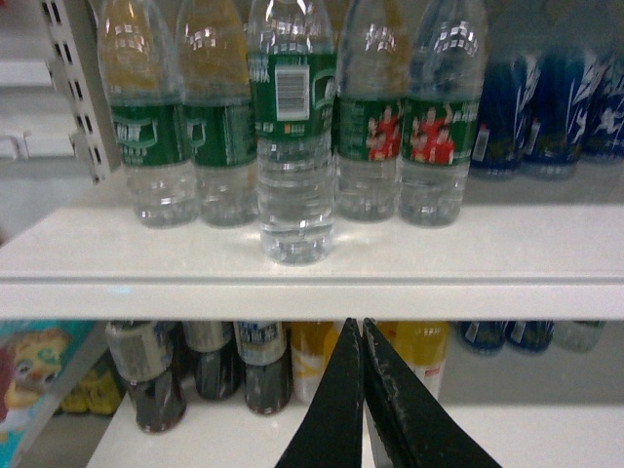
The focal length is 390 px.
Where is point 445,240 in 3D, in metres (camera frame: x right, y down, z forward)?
(0.113, -0.002, 0.348)

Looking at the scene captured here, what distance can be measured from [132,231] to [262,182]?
0.161 meters

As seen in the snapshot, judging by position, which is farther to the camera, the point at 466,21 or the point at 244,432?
the point at 244,432

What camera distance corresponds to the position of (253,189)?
0.365 meters

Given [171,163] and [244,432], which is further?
[244,432]

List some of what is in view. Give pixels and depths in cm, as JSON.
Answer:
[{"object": "white shelf", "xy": [293, 283], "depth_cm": 29.8}]

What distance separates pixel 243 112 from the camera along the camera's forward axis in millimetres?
327

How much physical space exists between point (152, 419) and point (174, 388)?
47mm

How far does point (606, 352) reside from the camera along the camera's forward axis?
0.624 m

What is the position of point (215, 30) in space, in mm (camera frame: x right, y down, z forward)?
(-81, -167, 302)

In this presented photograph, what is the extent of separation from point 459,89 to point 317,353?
0.335 metres

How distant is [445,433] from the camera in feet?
0.201

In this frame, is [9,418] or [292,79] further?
[9,418]

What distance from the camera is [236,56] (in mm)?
310

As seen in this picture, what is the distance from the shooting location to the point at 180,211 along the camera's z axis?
371 millimetres

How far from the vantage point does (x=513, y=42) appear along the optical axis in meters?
0.420

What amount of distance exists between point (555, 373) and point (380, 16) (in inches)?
22.40

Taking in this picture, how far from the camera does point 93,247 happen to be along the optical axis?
0.342 meters
